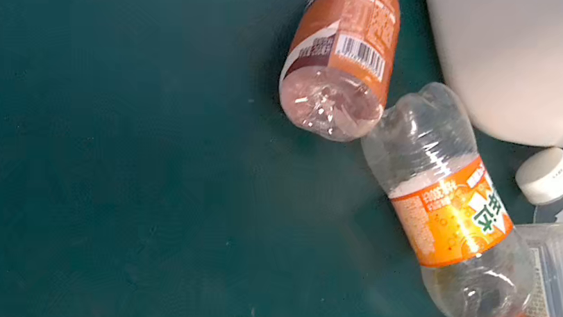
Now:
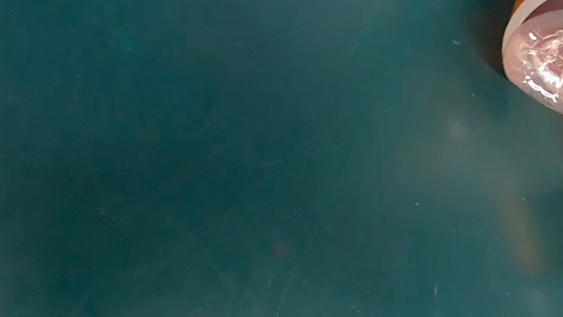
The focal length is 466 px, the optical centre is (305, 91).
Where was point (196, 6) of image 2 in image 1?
out of view
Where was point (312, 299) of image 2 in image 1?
out of view
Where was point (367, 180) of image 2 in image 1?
[176, 235]
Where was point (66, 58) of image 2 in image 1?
out of view
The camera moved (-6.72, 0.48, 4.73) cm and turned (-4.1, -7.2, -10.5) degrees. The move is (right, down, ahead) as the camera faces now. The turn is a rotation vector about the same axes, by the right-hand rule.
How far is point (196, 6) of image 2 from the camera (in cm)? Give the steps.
Match in image 1: out of view, so can't triangulate
Depth by eye ≈ 16.8 cm
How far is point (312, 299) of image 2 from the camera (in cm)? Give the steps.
Match in image 1: out of view, so can't triangulate
Depth by eye ≈ 17.0 cm
